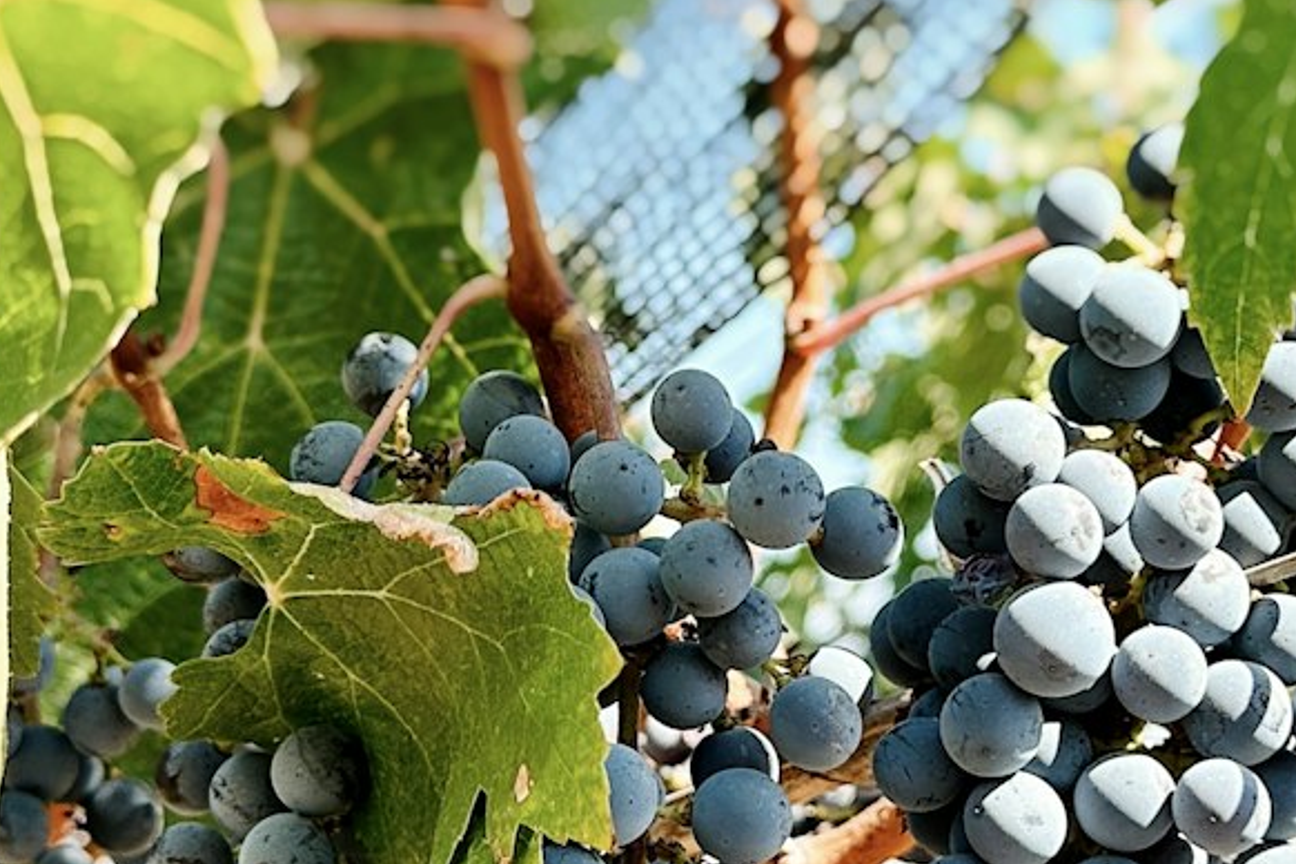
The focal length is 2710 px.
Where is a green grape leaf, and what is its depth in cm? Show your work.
Position in the image: (386, 646)
Opposite edges: (90, 462), (606, 789)
Size in pixels = sqrt((606 - 90)^2 + (789 - 462)^2) = 611 px
Real size: about 8.1 cm
Depth = focal length * real size / size in pixels = 2710 * 8.1 / 611 = 35.9 cm
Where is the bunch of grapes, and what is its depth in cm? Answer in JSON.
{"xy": [1248, 831], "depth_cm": 37.6}
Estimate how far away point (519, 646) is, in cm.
35.1
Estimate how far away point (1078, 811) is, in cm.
37.5
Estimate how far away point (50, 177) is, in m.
0.31
